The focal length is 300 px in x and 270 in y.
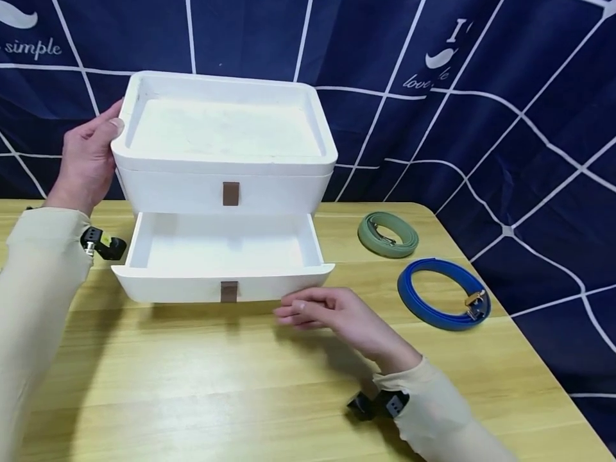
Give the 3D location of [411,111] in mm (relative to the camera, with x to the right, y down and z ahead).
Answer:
(183, -239, 569)

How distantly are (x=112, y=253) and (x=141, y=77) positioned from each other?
28.2 cm

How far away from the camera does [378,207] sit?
0.76 m

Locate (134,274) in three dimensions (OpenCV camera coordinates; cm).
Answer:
(-20.4, 5.7, 32.8)

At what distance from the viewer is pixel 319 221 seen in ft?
2.19

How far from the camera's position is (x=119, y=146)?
31.7 centimetres

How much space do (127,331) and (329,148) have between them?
407 mm

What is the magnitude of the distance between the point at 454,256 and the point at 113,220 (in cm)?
71.9

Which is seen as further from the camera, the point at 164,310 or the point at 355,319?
the point at 164,310

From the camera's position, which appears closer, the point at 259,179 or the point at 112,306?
the point at 259,179

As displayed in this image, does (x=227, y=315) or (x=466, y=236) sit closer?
(x=227, y=315)

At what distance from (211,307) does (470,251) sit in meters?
0.54

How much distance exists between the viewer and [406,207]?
772mm

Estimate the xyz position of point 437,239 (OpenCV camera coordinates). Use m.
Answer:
(0.285, 0.021, 0.714)

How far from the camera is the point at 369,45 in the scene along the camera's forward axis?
45.0 centimetres

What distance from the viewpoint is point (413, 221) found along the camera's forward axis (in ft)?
2.43

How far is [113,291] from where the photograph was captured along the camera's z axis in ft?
1.43

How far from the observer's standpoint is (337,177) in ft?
2.17

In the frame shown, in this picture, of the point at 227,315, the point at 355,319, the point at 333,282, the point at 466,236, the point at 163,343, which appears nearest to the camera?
the point at 355,319

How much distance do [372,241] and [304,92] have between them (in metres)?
0.33

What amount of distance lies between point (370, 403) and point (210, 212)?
328mm

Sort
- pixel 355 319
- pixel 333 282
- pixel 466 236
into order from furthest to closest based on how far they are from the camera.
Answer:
pixel 466 236 > pixel 333 282 > pixel 355 319

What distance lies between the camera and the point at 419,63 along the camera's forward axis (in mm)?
477
